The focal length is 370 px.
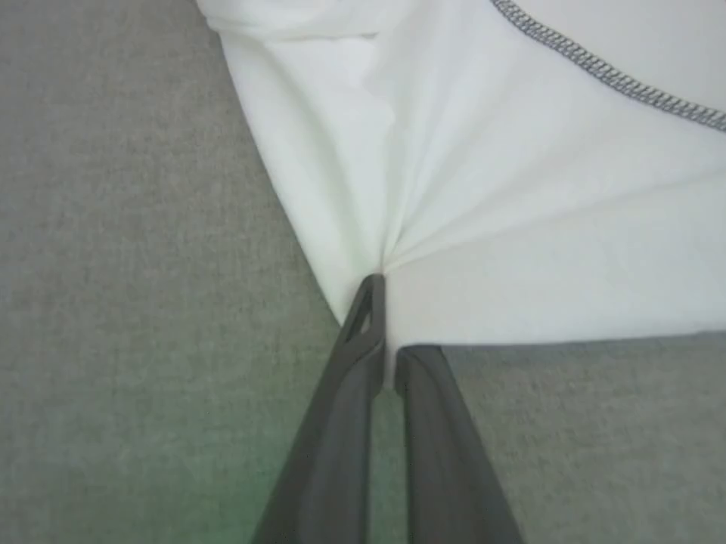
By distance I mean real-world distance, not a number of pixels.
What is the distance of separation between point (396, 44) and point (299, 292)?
0.343 ft

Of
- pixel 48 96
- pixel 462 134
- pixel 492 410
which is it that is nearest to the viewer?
pixel 492 410

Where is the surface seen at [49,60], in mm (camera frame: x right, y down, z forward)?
(-141, -95, 160)

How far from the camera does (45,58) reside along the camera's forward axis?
16.1cm

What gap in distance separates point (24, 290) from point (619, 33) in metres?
0.248

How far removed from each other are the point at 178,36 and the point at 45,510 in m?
0.180

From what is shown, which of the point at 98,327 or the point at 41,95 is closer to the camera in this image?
the point at 98,327

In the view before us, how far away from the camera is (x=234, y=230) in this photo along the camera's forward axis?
12.8 cm

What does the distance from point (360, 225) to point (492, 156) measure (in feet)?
0.177

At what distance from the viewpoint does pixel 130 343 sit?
12.2 centimetres

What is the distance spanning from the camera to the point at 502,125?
133 millimetres

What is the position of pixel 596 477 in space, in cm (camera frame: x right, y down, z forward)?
(6.4, 5.6, 10.0)

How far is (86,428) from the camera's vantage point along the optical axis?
0.117m

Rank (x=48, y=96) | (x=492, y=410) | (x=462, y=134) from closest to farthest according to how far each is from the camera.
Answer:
(x=492, y=410)
(x=462, y=134)
(x=48, y=96)

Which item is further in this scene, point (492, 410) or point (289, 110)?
point (289, 110)

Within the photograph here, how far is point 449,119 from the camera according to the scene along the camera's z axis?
132 mm

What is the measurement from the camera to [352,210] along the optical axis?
0.397 feet

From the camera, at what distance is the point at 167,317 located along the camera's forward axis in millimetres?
122

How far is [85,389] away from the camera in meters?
0.120

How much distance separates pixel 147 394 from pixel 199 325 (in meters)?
0.026

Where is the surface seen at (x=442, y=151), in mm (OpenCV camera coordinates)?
(27, -42, 128)

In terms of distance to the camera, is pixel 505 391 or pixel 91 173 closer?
pixel 505 391

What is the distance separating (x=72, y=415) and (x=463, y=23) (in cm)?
19.9
